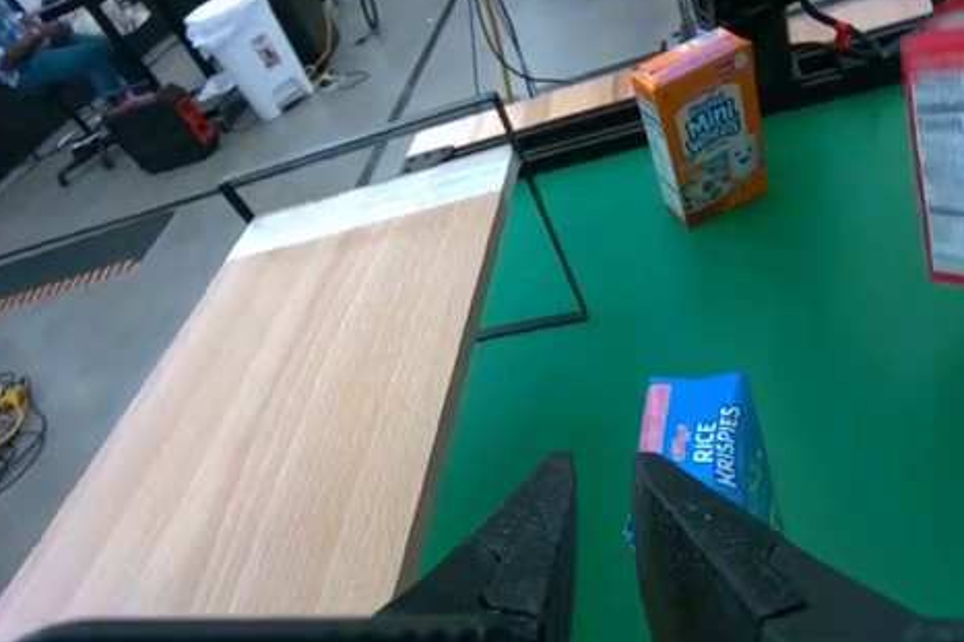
The orange box at (694, 85) measures 8 centimeters across.
The real-world length of the orange box at (694, 85) comes to approximately 12 centimeters.
In camera coordinates, the orange box at (694, 85) has a depth of 45 centimeters.
